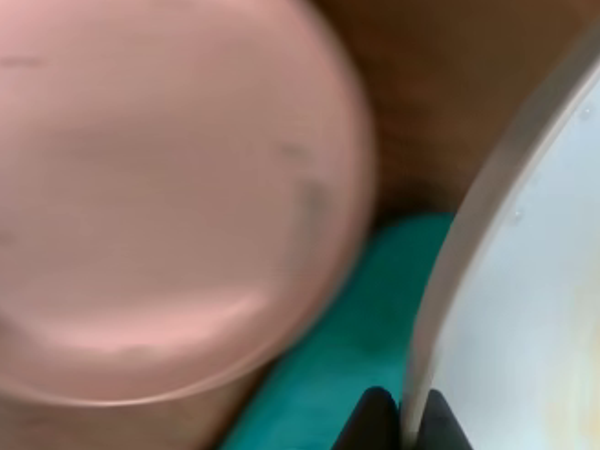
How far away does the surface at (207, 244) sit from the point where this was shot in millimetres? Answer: 262 mm.
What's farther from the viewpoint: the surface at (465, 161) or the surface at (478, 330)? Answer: The surface at (465, 161).
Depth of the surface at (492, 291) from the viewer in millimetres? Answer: 94 mm.
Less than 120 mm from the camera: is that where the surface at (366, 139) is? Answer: No.
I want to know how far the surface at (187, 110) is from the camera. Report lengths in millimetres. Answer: 253 mm.
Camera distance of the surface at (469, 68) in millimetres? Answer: 284 mm.
